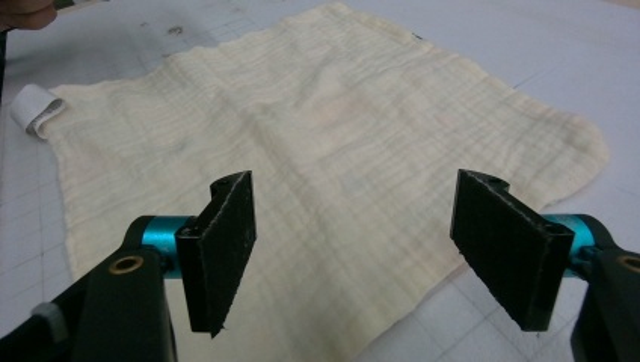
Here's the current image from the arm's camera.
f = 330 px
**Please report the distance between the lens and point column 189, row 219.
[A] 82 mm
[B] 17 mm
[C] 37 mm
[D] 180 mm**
[A]

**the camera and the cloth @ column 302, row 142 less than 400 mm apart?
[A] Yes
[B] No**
[A]

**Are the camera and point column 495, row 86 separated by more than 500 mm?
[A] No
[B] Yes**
[A]

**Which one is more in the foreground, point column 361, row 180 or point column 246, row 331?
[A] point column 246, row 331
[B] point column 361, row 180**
[A]

